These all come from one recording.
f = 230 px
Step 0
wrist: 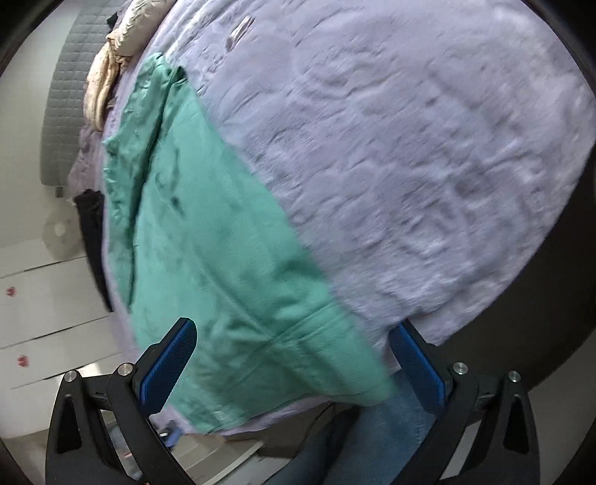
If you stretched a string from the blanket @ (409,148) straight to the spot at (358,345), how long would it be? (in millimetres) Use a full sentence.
Taking depth into account, the blanket @ (409,148) and the spot at (358,345) are 94 mm apart.
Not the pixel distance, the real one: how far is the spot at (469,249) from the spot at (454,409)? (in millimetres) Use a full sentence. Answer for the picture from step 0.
The distance from the spot at (469,249) to the spot at (454,409) is 64 mm.
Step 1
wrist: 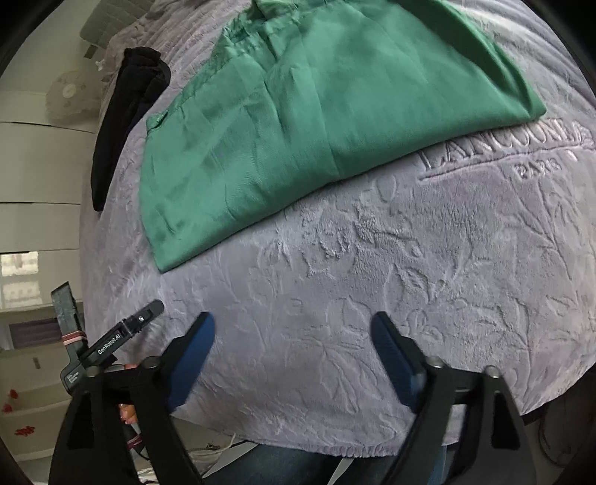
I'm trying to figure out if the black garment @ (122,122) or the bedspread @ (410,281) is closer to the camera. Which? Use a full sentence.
Out of the black garment @ (122,122) and the bedspread @ (410,281), closest to the camera is the bedspread.
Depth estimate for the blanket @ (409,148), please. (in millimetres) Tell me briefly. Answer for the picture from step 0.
The depth of the blanket @ (409,148) is 79 mm.
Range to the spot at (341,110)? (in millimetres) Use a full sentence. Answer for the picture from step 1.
The distance between the lens and the spot at (341,110) is 151 mm.
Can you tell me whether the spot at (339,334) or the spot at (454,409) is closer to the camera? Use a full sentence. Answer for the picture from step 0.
Between the spot at (339,334) and the spot at (454,409), the one that comes first in depth is the spot at (454,409).
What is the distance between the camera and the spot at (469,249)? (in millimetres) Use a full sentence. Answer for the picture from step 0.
The range from the camera to the spot at (469,249) is 75 mm.
